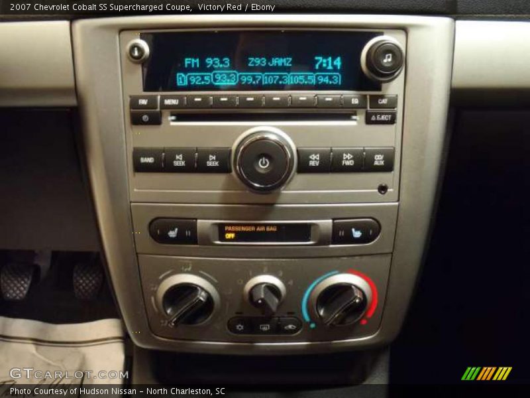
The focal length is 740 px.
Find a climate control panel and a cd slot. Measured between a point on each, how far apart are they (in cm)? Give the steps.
Climate control panel: at (264, 298), depth ≈ 50.6 cm
Cd slot: at (264, 116), depth ≈ 48.6 cm
Difference in the image plane ≈ 12.2 cm
Depth difference = 50.6 - 48.6 = 2.0 cm
Straight-line distance = √(difference in the image plane² + depth difference²) = √(12.2² + 2.0²) = 12.4 cm
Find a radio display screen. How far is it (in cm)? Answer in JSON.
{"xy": [256, 60], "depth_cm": 47.9}
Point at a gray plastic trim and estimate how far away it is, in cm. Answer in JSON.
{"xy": [114, 158], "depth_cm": 49.9}
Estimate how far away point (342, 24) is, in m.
0.472
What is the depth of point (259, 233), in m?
0.511
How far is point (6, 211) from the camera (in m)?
0.642
